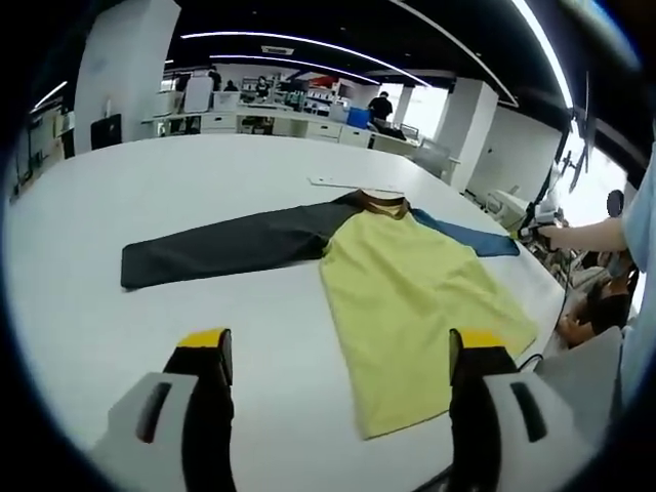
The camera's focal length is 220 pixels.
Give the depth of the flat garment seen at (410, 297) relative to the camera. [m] ~0.27 m
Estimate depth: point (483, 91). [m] ~2.79 m
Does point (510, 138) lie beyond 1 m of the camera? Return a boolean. true
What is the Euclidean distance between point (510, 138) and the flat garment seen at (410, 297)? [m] ~5.45 m
